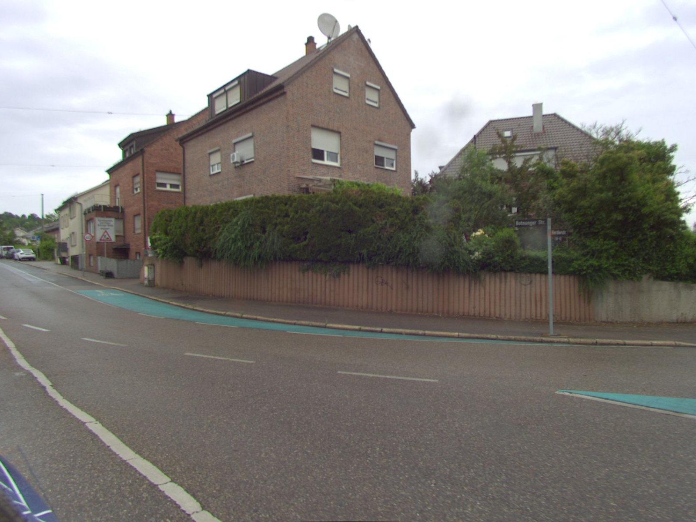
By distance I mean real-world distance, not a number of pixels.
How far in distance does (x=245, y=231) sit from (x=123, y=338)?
25.6 feet

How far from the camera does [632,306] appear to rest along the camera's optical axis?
15.0 m

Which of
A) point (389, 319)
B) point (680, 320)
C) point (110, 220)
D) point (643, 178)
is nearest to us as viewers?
point (389, 319)

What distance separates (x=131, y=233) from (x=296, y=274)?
2222cm

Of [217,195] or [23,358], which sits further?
[217,195]

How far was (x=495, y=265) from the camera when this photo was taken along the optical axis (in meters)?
14.6

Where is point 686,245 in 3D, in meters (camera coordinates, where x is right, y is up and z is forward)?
(11.84, 0.51, 15.08)

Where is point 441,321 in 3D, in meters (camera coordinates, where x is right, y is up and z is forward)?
(2.87, -1.81, 13.27)

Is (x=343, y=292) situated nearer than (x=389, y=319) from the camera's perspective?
No

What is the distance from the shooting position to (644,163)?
50.5 feet

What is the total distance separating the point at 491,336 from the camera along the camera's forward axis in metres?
10.6

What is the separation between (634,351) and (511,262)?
5539 mm

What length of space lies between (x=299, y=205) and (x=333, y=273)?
8.76 feet

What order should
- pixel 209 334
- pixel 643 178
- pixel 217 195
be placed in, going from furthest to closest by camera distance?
pixel 217 195, pixel 643 178, pixel 209 334

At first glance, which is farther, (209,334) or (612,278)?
(612,278)

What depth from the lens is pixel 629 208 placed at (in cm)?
1369

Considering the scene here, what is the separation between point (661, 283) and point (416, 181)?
1332 centimetres

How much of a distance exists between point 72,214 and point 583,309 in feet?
151

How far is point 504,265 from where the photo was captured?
47.9 ft

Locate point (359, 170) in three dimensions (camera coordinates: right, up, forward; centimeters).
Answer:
(61, 439, 2169)

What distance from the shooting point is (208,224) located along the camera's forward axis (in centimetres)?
1763

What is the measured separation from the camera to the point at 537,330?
12097 mm

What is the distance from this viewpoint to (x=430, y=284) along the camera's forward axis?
48.9ft
